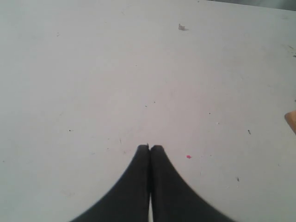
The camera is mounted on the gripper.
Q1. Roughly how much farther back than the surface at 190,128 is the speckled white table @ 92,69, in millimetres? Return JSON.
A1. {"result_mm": 79}

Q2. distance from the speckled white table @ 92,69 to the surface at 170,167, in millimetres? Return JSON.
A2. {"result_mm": 314}

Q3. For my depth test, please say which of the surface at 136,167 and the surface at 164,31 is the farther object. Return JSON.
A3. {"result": "surface at 164,31"}

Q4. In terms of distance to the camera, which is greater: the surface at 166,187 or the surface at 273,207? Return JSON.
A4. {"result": "surface at 273,207"}

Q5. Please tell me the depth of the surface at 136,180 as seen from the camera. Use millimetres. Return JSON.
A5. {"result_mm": 82}

